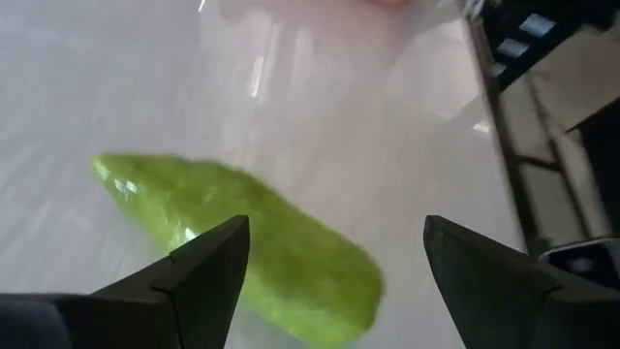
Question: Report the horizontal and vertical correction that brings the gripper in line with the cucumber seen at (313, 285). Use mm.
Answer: Move 10 millimetres to the left and 20 millimetres down.

